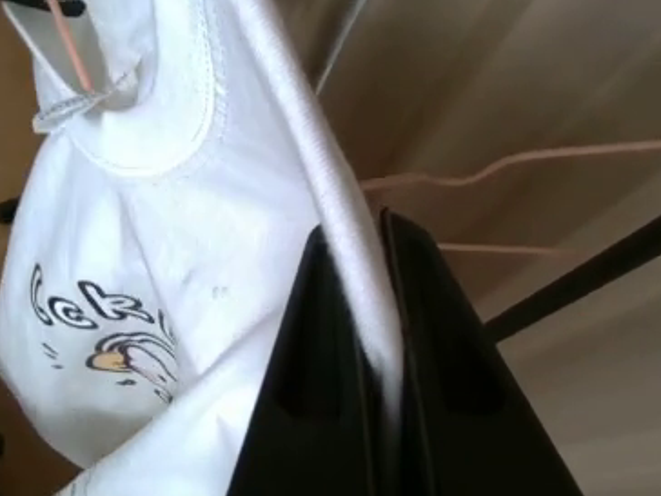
Query: How far apart, point to point, are the spot at pixel (384, 117) and the spot at pixel (551, 364)?
A. 39.5 cm B. 23.0 cm C. 67.6 cm D. 115.7 cm
Result: A.
Query: How far apart, point to point, are the spot at pixel (453, 117) and the spot at pixel (518, 158)?
A. 11.1 cm B. 17.2 cm C. 7.2 cm D. 26.6 cm
Result: A.
Query: How far apart, point to point, are the spot at pixel (31, 453) and the spot at pixel (378, 19)?
A. 93.5 cm B. 43.9 cm
Result: A.
Query: Which is nearest the camera out of the spot at pixel (31, 453) and the spot at pixel (518, 158)?
A. the spot at pixel (518, 158) B. the spot at pixel (31, 453)
Result: A.
Query: Give me the depth of the spot at pixel (22, 160).
A. 76.3 cm B. 46.1 cm C. 126.3 cm D. 27.9 cm
Result: C.
